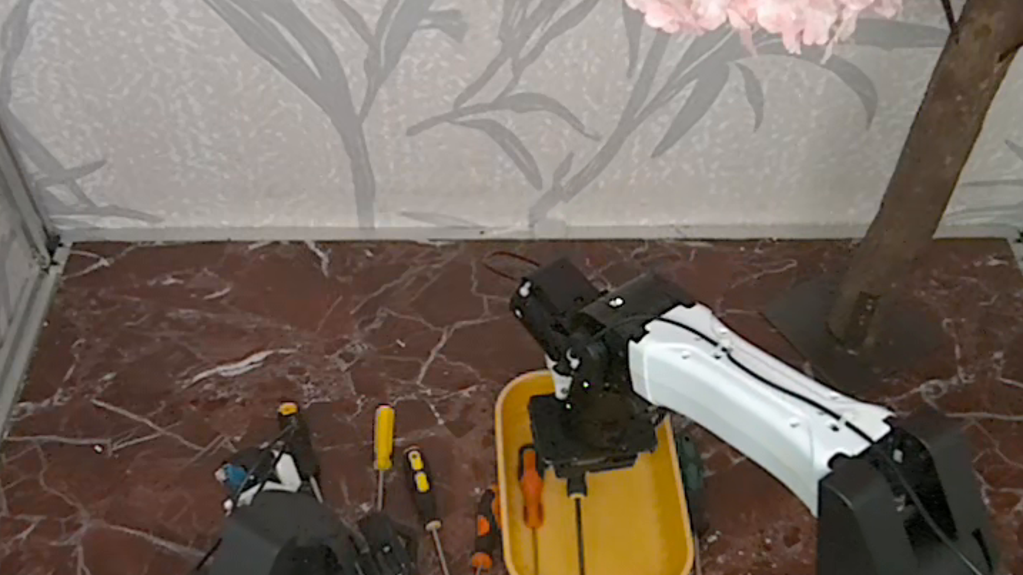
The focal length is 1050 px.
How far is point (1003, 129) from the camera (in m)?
1.168
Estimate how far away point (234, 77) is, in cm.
110.8
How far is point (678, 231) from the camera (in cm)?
126.3
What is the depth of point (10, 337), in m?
1.198
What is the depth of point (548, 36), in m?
1.075
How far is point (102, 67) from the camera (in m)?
1.088
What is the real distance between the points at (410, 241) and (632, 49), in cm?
33.7
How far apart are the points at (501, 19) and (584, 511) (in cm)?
49.4
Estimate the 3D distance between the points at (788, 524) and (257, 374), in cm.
55.9
